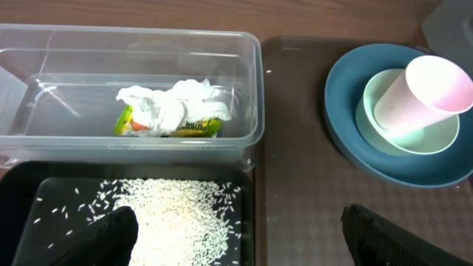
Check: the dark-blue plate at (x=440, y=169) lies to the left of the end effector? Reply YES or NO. NO
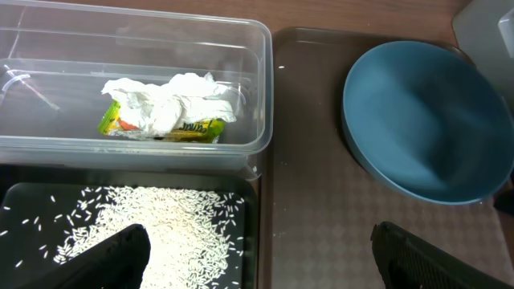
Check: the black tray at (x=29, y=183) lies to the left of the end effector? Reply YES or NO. YES
